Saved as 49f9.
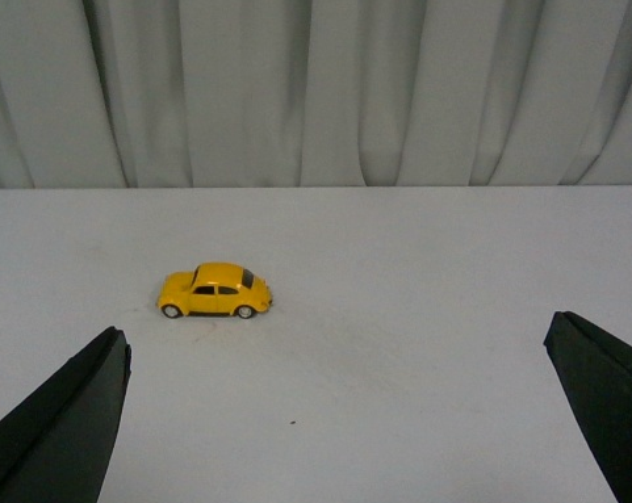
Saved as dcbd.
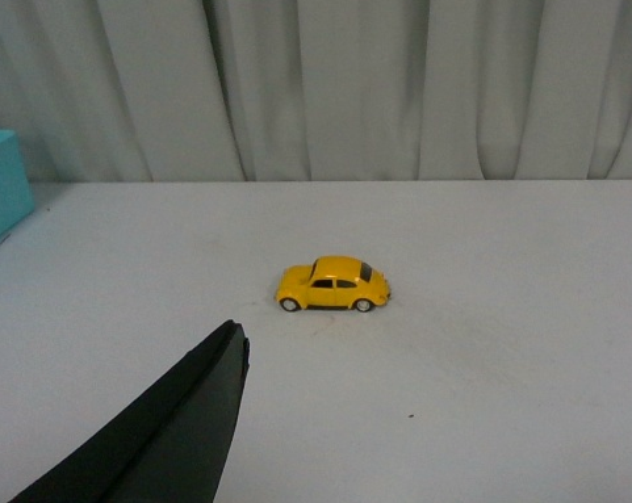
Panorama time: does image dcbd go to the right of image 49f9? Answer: No.
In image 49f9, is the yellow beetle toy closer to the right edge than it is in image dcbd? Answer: No.
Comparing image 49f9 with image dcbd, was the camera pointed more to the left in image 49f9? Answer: No.
